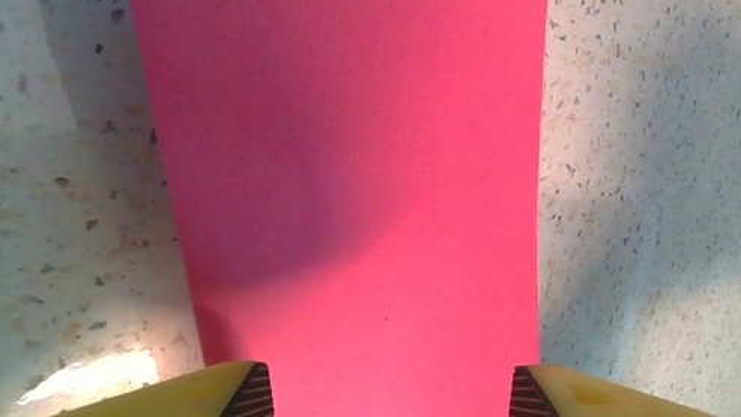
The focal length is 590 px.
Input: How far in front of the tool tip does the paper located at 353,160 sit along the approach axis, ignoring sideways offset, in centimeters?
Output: 4.1 cm or so.
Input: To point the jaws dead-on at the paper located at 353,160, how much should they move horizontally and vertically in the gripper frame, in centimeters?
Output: Move the gripper 0.8 cm left and 2.1 cm up.
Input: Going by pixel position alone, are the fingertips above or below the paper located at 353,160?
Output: In the picture, the fingertips are below the paper located at 353,160.
